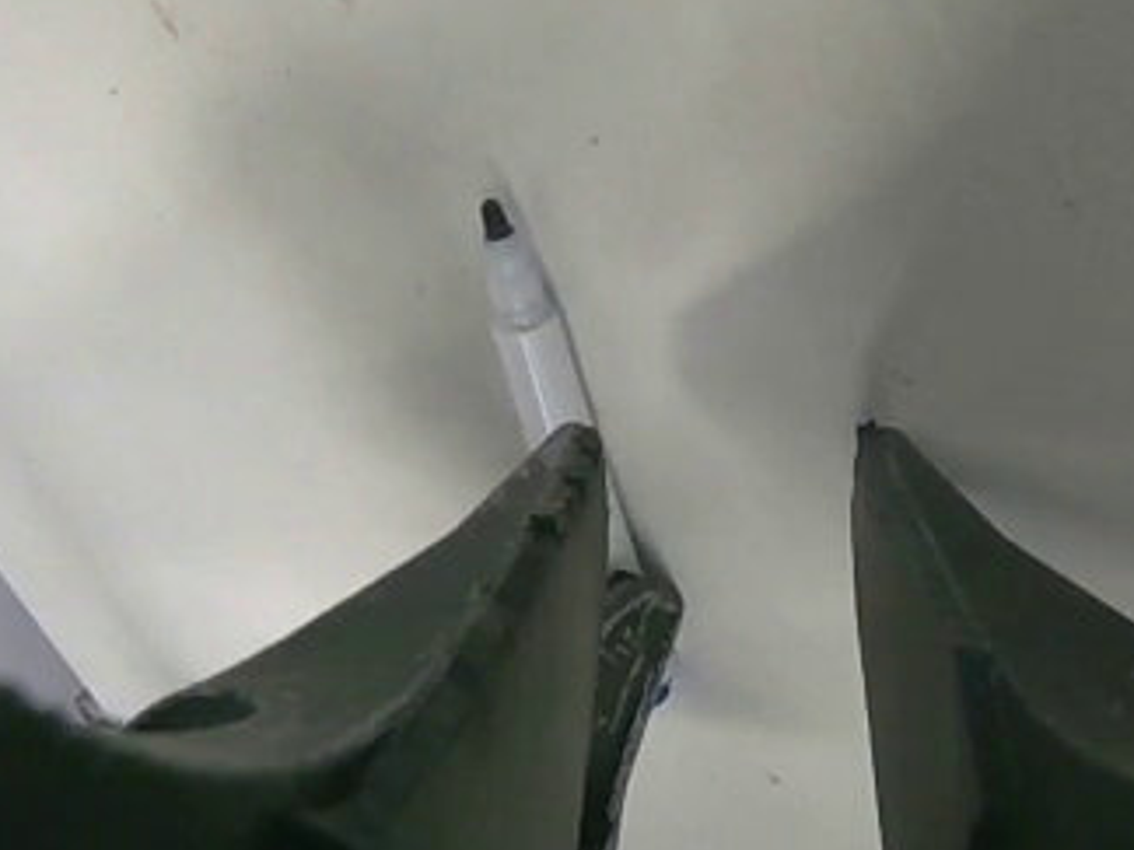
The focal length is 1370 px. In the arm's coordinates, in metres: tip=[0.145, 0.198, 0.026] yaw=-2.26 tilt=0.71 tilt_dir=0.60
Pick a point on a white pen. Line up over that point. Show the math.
White pen: pixel (523, 309)
Spot straight below the gripper: (797, 402)
Error right in the picture ~ -0.044 m
Error up in the picture ~ -0.008 m (measured in the arm's xy plane; from this camera angle, the point appears above the landing spot)
Picture right, in the arm's axes = (cos(yaw), sin(yaw)) = (cos(-2.26), sin(-2.26)) = (-0.636, -0.772)
Picture up, in the arm's axes = (-sin(yaw), cos(yaw)) = (0.772, -0.636)
Move = error right * picture right + error up * picture up = -0.044 * (-0.636, -0.772) + (-0.008) * (0.772, -0.636) = (0.022, 0.039) m
New position = tip + move = (0.145, 0.198) + (0.022, 0.039) = (0.167, 0.237) m
Distance to move = sqrt(0.022**2 + 0.039**2) = 0.045 m
Lined up before the move (within 0.02 m)? 0.045 >= 0.02, so no
